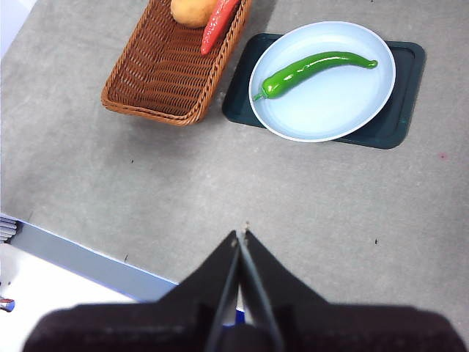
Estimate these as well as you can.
(1) If the two objects switched spots, which would shift right in the camera's view, the pepper at (292, 75) or the potato?
A: the pepper B: the potato
Solution: B
(2) From the camera's view, to catch the potato before it topples sideways into the pepper at (292, 75), put the support on its right or left side?
A: left B: right
Solution: B
